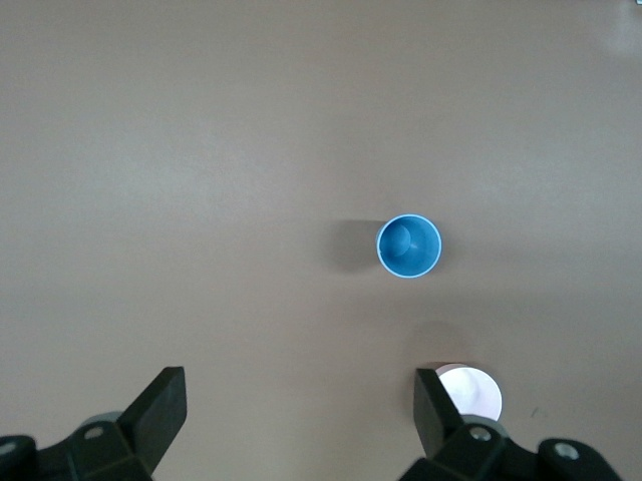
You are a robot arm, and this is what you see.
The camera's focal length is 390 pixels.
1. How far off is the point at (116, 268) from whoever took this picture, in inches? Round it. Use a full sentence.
The camera sees the point at (116, 268) at a depth of 24 in.
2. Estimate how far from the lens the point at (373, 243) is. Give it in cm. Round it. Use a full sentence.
The point at (373, 243) sits 60 cm from the camera.
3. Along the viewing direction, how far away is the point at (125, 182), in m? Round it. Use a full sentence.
The point at (125, 182) is at a depth of 0.59 m.
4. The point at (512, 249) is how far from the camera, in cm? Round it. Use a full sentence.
The range from the camera to the point at (512, 249) is 61 cm.
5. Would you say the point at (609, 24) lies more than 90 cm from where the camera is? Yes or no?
No.
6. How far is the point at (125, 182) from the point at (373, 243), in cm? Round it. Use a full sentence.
In the real scene, the point at (125, 182) and the point at (373, 243) are separated by 39 cm, point to point.
